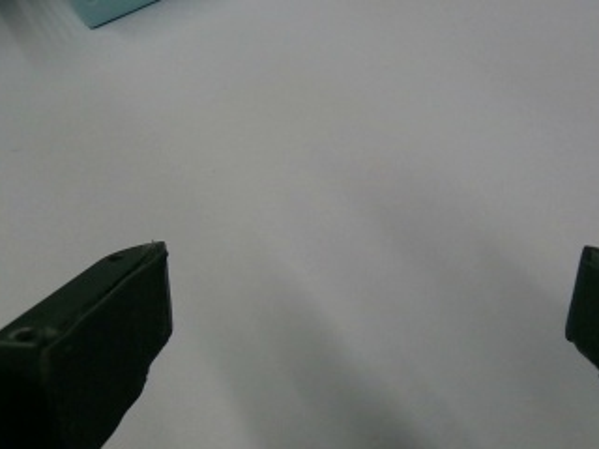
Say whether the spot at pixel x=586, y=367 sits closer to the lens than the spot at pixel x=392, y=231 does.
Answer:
yep
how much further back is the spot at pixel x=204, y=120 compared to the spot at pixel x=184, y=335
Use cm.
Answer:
8.1
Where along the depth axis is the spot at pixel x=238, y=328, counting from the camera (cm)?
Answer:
16.7
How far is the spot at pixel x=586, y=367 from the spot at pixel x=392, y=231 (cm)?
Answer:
8.8
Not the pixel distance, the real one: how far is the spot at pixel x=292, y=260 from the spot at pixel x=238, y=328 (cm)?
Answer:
3.7
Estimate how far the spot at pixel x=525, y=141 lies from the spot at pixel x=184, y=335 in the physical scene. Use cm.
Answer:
18.4
